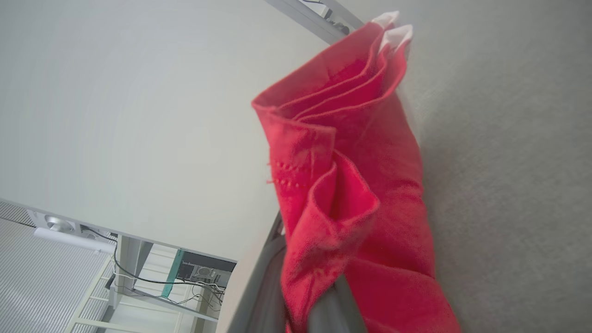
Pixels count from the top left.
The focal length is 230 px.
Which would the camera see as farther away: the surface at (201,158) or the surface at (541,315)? the surface at (201,158)
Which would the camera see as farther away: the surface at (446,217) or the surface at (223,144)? the surface at (223,144)
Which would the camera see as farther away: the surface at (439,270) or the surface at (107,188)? the surface at (107,188)
